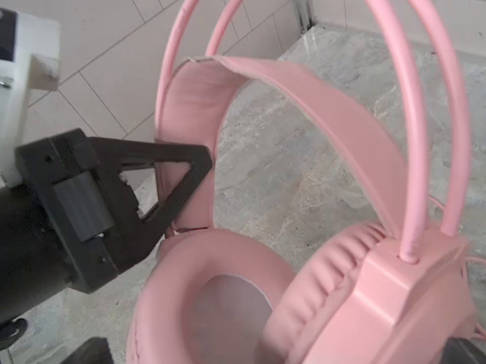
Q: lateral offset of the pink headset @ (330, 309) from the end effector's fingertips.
Right by 2 cm.
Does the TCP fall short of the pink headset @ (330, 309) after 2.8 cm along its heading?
No.
